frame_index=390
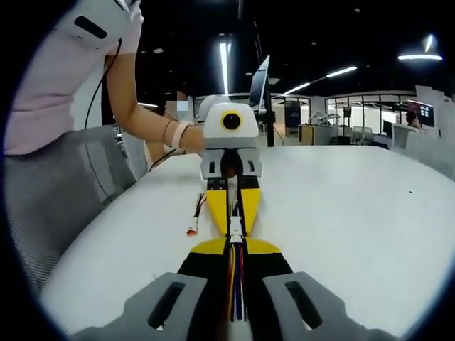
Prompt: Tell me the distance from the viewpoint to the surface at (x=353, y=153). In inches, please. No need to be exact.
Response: 19 in

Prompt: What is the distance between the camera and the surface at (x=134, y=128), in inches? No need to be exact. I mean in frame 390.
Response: 12 in

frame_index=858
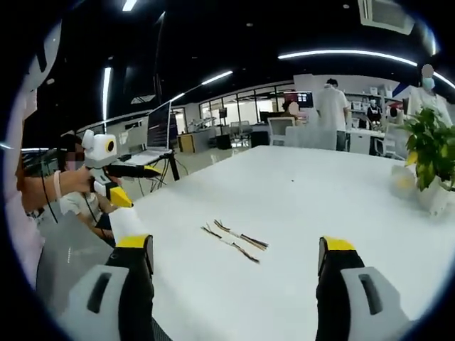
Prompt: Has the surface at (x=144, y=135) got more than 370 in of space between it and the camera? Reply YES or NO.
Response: NO

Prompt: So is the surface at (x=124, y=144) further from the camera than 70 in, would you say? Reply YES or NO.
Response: YES

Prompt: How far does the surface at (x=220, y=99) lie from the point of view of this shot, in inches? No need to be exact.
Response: 220 in

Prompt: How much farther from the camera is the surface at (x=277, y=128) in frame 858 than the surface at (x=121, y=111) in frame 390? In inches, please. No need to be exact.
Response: 78 in

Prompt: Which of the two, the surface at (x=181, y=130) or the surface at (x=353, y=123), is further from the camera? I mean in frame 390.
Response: the surface at (x=353, y=123)

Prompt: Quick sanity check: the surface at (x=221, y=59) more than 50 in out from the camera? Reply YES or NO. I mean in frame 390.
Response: YES

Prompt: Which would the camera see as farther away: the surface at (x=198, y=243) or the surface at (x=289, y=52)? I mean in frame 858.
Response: the surface at (x=289, y=52)

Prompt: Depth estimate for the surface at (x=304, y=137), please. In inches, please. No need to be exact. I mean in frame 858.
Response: 42 in

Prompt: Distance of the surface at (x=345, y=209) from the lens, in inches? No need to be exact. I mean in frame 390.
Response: 6 in

